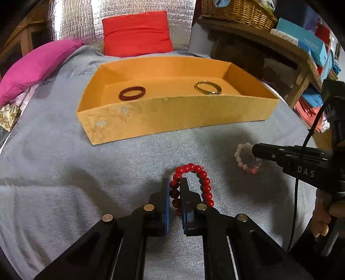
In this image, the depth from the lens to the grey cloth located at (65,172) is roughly 0.141 m.
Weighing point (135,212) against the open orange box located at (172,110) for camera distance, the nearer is point (135,212).
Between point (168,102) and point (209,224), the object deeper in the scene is point (168,102).
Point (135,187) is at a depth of 0.143 m.
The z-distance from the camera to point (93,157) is 0.162 m.
